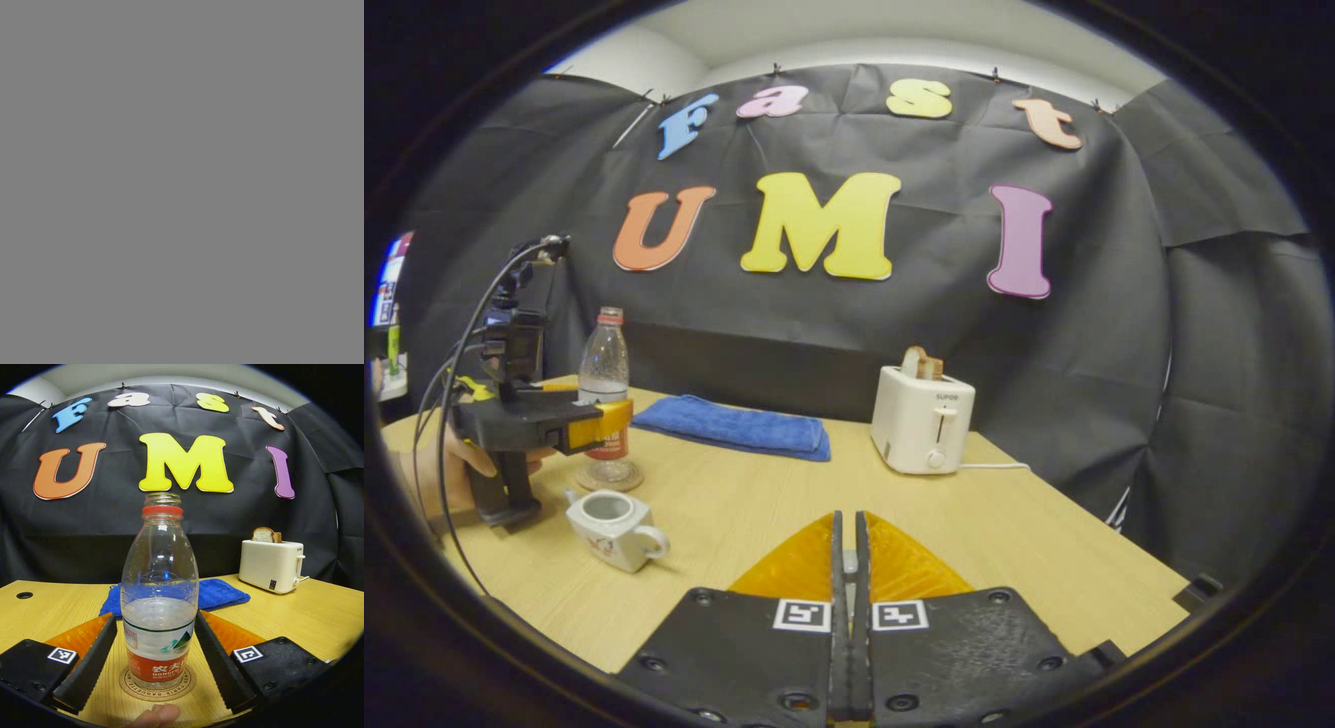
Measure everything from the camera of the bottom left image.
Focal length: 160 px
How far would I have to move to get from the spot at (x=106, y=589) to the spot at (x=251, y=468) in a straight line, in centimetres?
Estimated: 72.8 cm.

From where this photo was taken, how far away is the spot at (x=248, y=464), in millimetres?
It's 552 mm away.

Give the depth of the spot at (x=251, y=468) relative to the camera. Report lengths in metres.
Somewhere near 0.554 m.

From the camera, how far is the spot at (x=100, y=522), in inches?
17.1 in or so.

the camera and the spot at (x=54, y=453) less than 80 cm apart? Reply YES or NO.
YES.

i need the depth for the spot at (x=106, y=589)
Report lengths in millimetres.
Roughly 409 mm.

